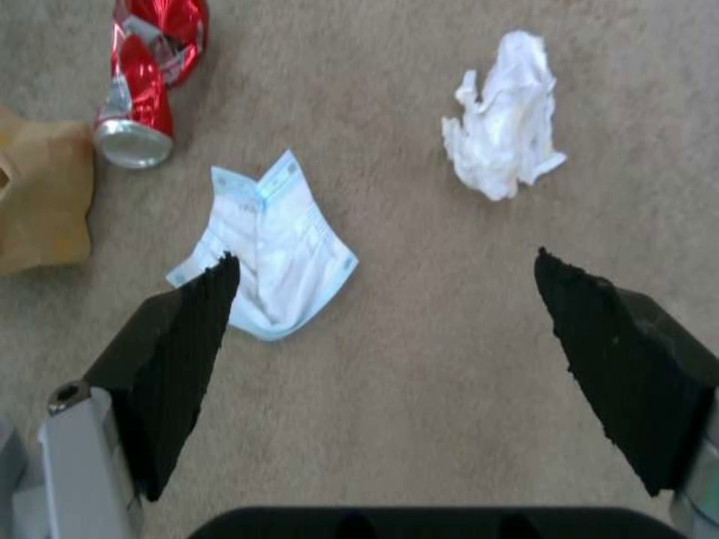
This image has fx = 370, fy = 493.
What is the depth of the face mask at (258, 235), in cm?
28.1
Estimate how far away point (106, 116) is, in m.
0.262
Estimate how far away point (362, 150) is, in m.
0.300
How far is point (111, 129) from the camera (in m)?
0.263
